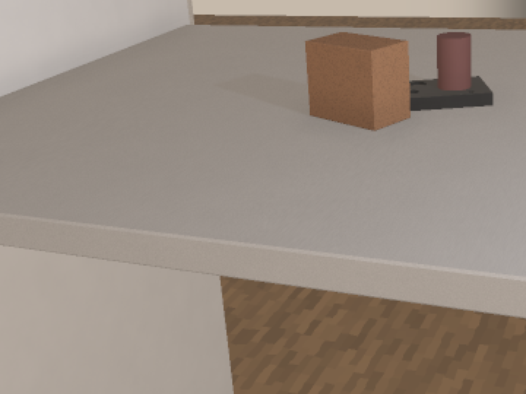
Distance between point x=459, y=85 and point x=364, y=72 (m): 0.13
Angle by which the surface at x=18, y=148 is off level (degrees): 0
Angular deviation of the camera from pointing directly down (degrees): 68
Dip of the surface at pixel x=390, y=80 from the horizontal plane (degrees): 90
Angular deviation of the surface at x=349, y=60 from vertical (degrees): 0
